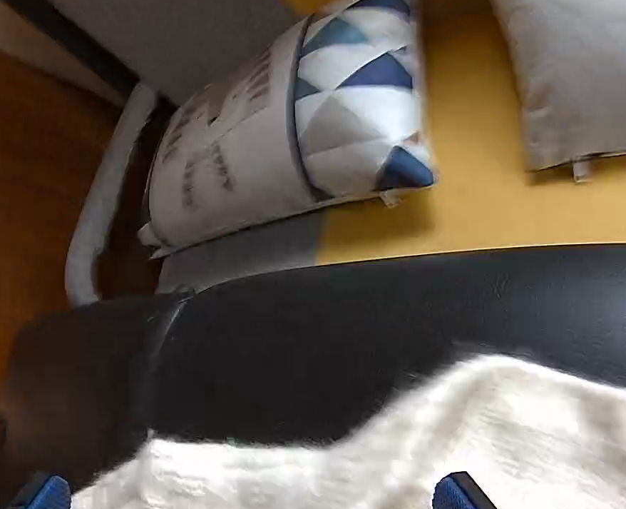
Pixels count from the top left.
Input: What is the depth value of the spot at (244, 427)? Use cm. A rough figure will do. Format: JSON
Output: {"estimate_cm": 20}
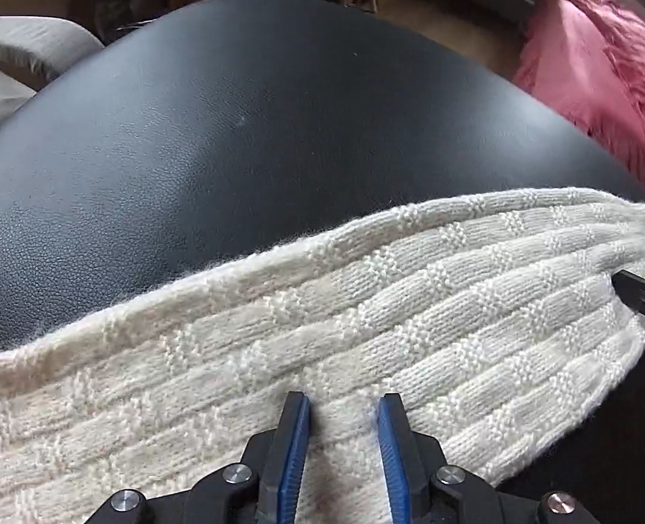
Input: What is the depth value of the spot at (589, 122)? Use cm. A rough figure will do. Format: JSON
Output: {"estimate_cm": 46}
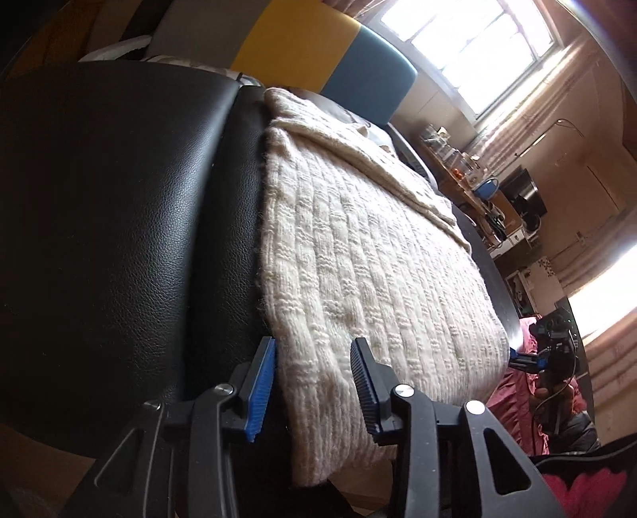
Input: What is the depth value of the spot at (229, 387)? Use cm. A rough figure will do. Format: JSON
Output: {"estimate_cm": 7}
